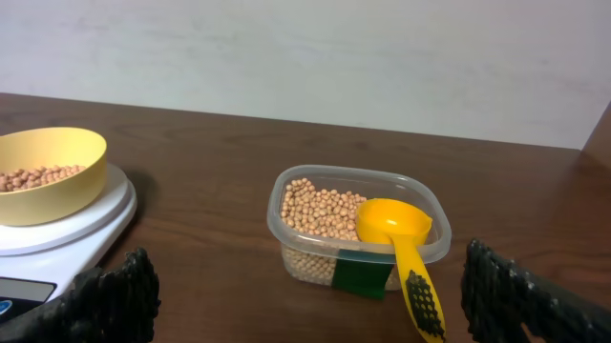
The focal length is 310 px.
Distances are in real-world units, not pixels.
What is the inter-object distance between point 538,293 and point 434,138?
609 mm

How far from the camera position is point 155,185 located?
0.41 meters

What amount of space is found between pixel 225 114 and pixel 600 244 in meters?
0.62

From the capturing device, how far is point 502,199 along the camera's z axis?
460mm

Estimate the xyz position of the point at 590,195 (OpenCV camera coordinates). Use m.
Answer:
(0.464, 0.042, 0.494)

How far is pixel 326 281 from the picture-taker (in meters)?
0.28

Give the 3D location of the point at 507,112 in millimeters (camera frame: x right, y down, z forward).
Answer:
(411, -115, 617)

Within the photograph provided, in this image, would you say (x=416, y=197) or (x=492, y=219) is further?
(x=492, y=219)

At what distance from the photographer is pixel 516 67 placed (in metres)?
0.57

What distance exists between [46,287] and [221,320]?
14.2 cm

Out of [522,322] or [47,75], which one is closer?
[522,322]

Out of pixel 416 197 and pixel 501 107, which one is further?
pixel 501 107

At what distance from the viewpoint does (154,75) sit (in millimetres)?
581

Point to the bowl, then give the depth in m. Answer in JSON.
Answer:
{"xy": [43, 171], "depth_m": 0.324}

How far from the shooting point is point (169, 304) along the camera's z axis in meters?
0.27

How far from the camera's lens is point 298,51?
559mm

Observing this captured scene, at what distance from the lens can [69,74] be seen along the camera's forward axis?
58.0 cm

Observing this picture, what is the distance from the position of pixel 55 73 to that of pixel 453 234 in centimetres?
73.3
